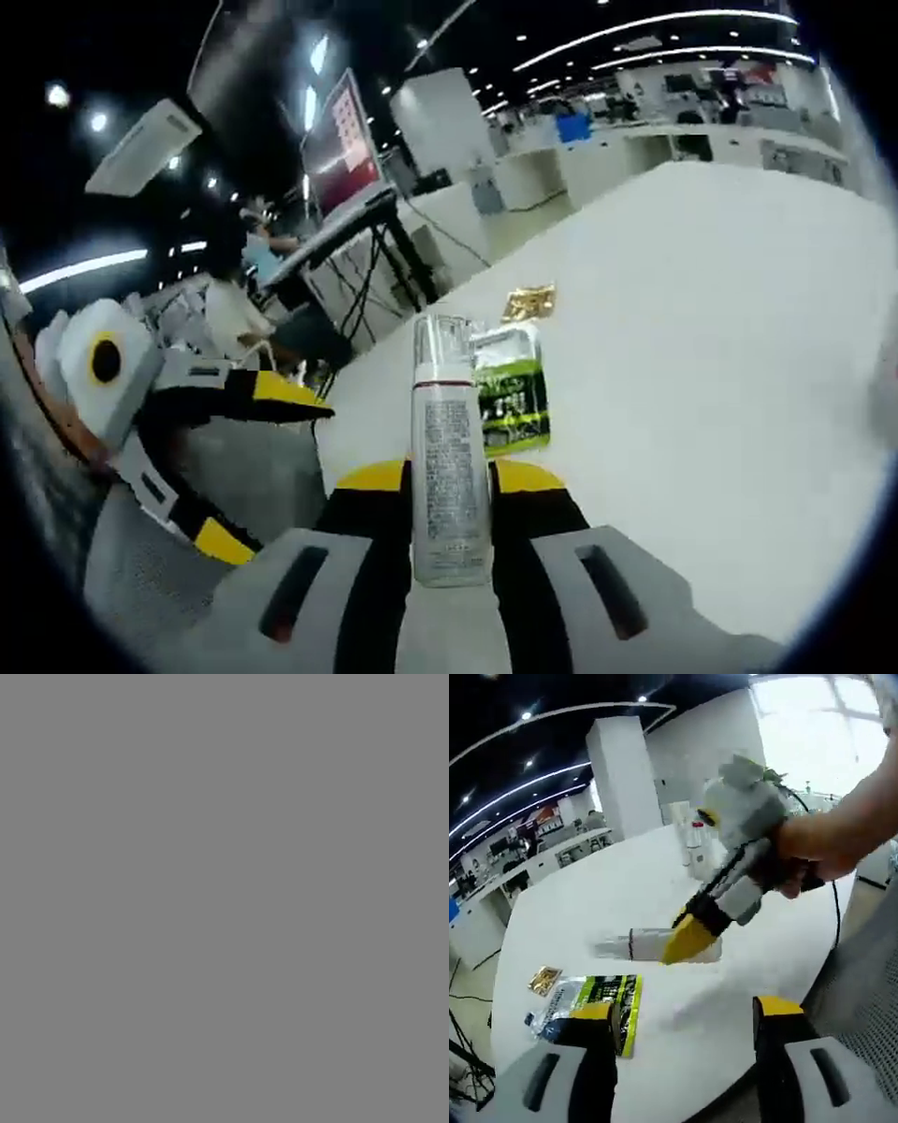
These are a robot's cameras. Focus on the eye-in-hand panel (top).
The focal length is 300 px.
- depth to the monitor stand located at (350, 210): 0.413 metres
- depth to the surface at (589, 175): 2.311 metres
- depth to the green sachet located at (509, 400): 0.238 metres
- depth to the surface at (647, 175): 0.592 metres
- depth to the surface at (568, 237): 0.454 metres
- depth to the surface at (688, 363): 0.176 metres
